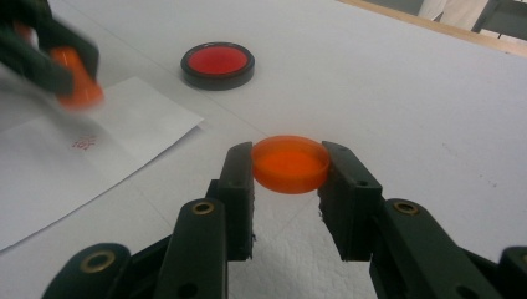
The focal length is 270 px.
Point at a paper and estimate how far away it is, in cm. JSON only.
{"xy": [70, 152], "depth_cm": 18.5}
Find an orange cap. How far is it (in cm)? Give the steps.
Position in the image: (86, 96)
Endpoints: (71, 47), (82, 109)
Span in pixels = √((82 − 71)² + (109 − 47)²) = 63 px
Real span ≈ 3.7 cm
Distance from the camera = focal length × real span ÷ span in pixels = 270 × 3.7 ÷ 63 = 15.9 cm
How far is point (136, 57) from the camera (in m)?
0.275
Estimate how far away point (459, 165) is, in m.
0.187
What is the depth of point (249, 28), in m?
0.334
